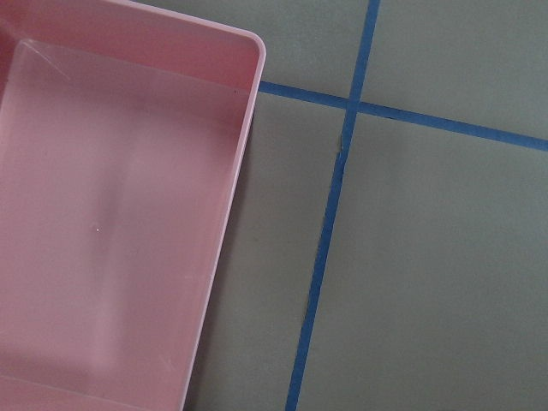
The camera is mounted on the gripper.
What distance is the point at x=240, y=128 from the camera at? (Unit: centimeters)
Looks like 36.4 cm.

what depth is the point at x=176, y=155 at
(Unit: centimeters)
Around 36.3 cm.

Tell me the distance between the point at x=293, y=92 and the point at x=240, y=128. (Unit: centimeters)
Looks like 5.9 cm.

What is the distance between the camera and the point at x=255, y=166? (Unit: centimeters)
Roughly 36.5 cm.

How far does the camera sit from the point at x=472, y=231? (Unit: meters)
Approximately 0.368 m.

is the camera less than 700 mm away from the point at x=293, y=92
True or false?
True.

